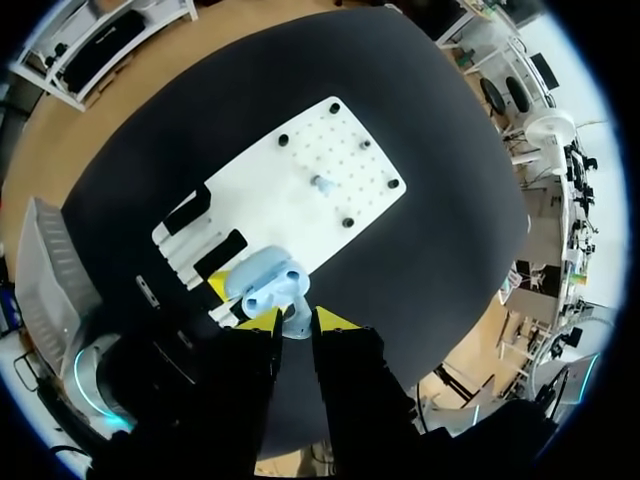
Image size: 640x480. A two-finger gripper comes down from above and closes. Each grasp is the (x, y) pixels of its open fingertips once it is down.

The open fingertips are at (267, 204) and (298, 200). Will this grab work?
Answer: No

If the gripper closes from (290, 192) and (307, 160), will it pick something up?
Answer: No

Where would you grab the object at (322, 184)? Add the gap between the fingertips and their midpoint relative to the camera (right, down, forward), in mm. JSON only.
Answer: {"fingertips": [[310, 201], [328, 174]], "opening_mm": 38, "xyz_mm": [15, -51, 232]}

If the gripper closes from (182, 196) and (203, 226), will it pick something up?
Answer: Yes

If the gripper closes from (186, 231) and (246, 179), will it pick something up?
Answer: No

